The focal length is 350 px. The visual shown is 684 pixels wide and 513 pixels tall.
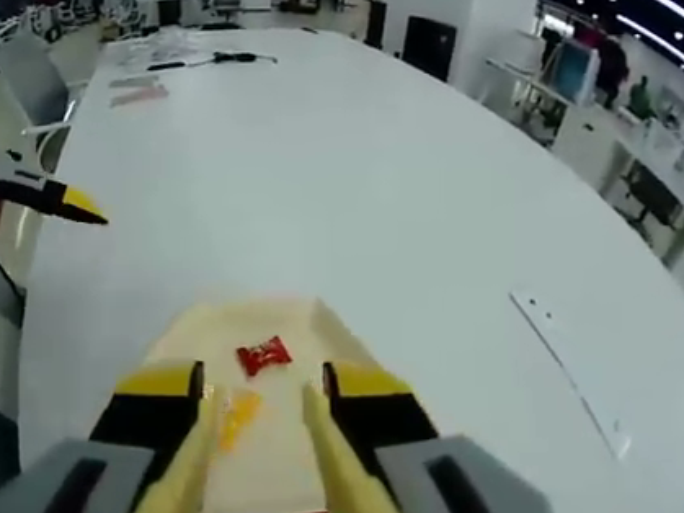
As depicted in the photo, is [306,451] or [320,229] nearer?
[306,451]

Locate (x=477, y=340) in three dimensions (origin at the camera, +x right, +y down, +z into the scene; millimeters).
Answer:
(160, 99, 370)

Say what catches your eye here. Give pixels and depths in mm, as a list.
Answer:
- tray (188,339): 278 mm
- red candy (265,355): 294 mm

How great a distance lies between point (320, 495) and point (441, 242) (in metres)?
0.36

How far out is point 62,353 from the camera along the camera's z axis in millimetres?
244

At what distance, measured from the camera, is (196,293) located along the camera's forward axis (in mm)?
338

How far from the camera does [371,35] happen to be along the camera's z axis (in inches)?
120.58

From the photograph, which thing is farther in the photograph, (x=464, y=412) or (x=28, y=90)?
(x=28, y=90)

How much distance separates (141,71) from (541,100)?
3772mm

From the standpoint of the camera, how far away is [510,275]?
45.6 cm

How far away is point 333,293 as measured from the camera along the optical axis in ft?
1.25

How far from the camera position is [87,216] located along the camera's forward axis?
23.8cm

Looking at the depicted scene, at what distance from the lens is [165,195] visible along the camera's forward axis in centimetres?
43.1

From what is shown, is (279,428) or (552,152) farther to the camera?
(552,152)

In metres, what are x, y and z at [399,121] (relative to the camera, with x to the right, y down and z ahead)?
(0.144, -0.307, 0.755)

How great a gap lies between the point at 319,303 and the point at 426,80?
106.9cm

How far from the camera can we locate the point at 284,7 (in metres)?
5.16

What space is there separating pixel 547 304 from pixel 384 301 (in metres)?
0.26
